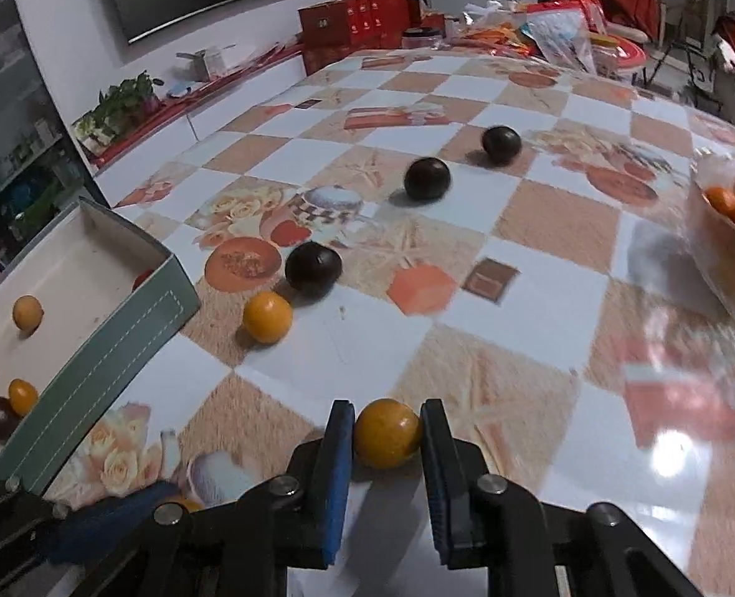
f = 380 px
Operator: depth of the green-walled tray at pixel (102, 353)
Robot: 14.3 cm
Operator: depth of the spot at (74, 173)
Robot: 123.7 cm
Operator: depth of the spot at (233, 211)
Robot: 24.5 cm
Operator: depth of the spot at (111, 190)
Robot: 140.5 cm
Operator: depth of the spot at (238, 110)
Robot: 181.0 cm
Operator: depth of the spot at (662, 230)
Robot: 17.3 cm
